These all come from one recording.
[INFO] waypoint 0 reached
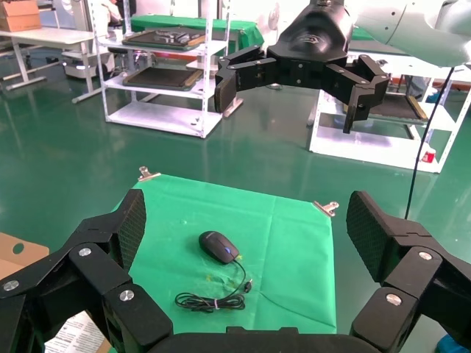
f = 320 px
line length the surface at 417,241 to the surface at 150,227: 772 millimetres
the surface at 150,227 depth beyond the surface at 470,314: 728 millimetres
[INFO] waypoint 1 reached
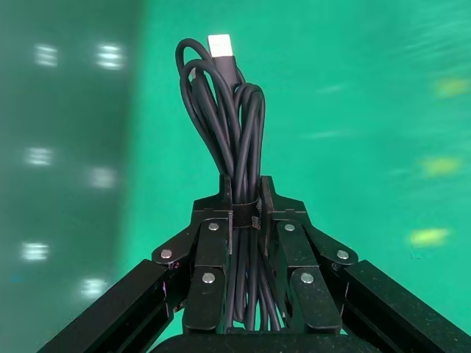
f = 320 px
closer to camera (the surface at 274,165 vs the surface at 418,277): the surface at 418,277
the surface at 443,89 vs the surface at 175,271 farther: the surface at 443,89
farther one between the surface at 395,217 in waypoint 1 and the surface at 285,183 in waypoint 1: the surface at 285,183 in waypoint 1
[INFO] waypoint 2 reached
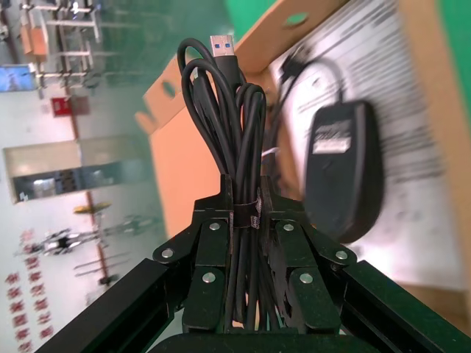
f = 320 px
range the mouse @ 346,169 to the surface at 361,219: 38 millimetres
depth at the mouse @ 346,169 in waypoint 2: 231 millimetres
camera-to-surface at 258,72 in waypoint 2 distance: 308 millimetres
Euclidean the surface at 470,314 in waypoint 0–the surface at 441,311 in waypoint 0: 8 millimetres
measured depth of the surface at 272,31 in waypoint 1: 306 millimetres
